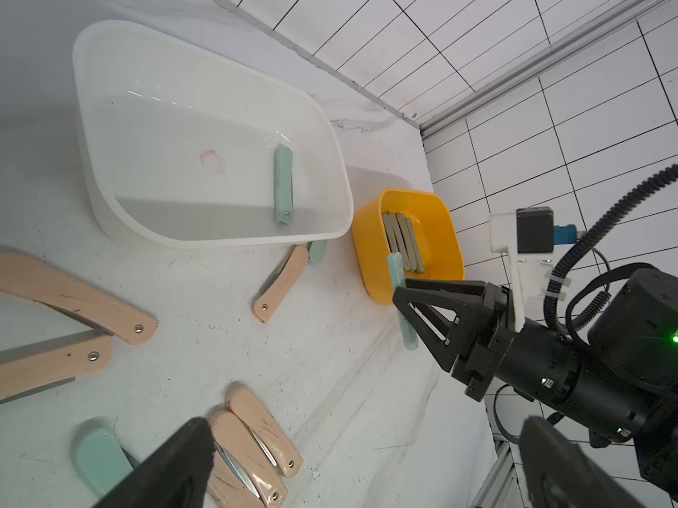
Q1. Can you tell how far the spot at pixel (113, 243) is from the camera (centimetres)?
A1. 25.3 centimetres.

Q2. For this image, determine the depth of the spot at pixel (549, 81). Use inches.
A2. 25.6 inches.

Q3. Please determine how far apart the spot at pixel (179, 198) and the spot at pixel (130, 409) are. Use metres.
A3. 0.162 metres.

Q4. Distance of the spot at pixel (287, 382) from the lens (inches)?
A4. 13.1 inches.

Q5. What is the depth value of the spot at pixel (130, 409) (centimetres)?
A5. 23.6 centimetres.

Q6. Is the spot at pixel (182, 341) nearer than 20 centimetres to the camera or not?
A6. No.

